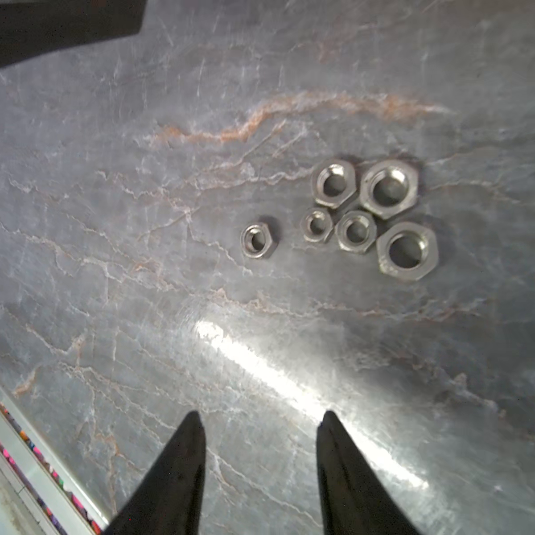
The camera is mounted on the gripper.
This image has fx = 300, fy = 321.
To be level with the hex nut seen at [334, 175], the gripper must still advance 3.7 in.
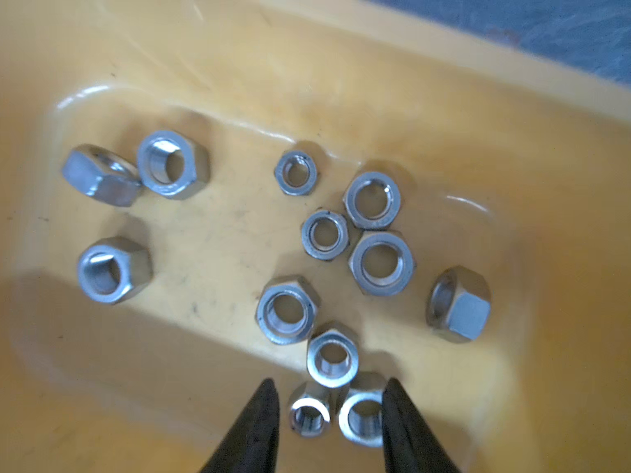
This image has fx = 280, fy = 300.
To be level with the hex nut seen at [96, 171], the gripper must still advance 1.4 in.
